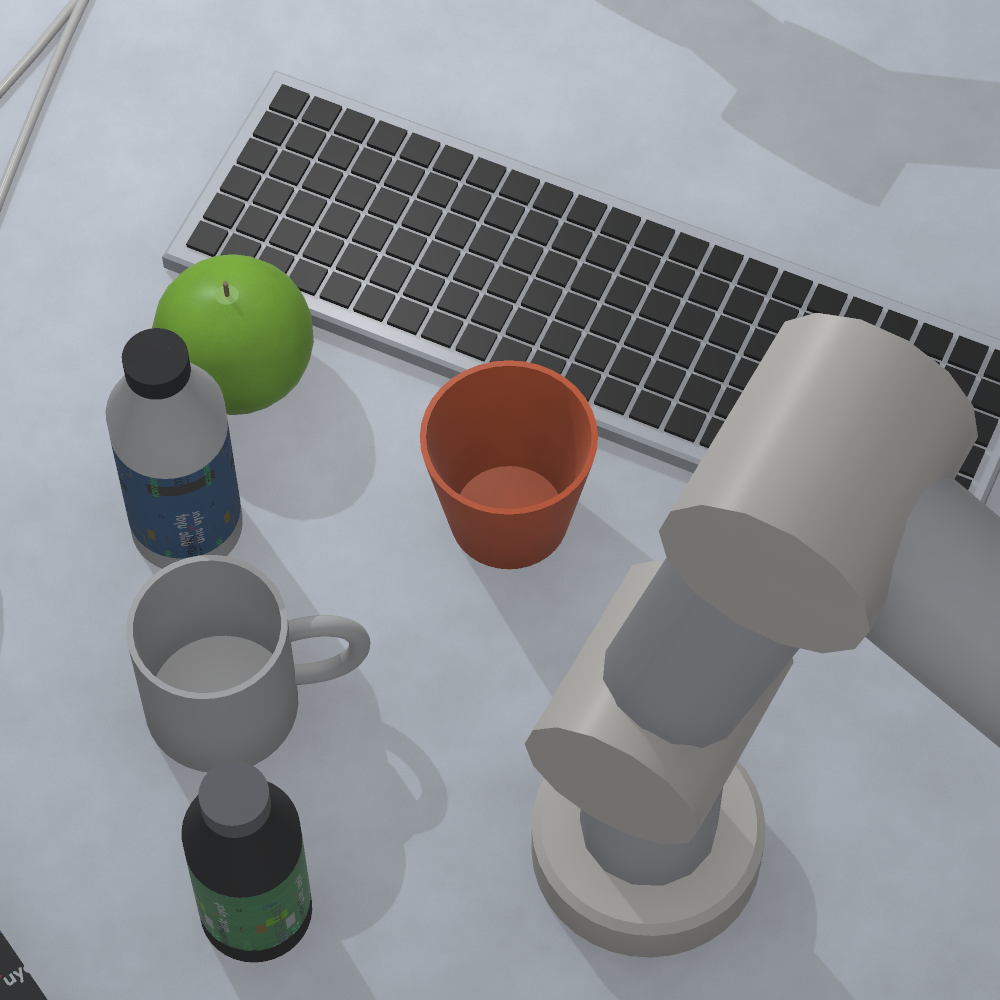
the keyboard @ (x=532, y=273) z distance from camera: 161 cm
measured depth of the mug @ (x=220, y=649): 152 cm
Distance (pixel (x=979, y=851), the bottle @ (x=173, y=452)): 42 cm
